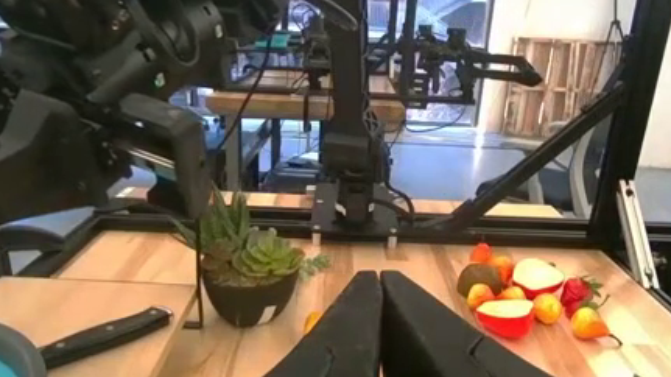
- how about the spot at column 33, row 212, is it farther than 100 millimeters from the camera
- yep
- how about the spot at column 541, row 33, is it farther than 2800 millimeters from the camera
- yep
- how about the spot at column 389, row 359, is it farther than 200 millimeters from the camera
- nope
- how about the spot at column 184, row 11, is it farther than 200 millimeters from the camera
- yep
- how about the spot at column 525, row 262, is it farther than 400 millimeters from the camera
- yep
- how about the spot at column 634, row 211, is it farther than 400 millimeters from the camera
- yep
